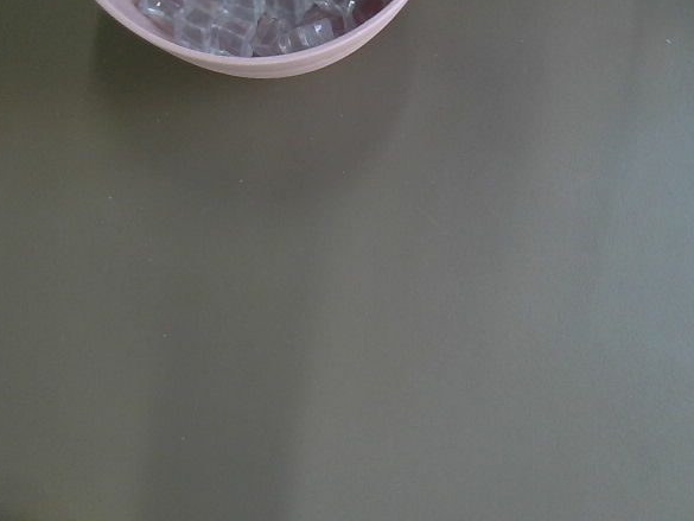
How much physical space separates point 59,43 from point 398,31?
21.7cm

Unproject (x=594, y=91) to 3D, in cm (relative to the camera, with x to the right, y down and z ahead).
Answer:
(15.7, -10.7, 34.7)

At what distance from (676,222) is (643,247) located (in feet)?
0.087

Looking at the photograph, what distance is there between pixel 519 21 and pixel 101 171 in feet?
0.927

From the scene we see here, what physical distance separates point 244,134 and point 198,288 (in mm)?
102

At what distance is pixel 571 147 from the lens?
0.346 m

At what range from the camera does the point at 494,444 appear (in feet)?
1.122

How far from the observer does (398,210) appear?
34.6 cm

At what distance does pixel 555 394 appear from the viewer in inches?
13.48

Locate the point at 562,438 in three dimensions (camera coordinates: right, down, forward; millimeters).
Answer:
(134, 110, 342)

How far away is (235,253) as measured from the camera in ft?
1.135

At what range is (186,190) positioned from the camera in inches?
13.66

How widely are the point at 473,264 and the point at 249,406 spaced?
166 mm

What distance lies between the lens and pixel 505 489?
34.1 centimetres

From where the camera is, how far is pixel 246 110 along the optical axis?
34.8 cm

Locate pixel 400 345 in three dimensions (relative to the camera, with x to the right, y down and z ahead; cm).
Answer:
(3.3, 5.3, 34.4)

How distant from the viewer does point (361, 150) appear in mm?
347

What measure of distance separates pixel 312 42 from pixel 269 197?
0.100 m
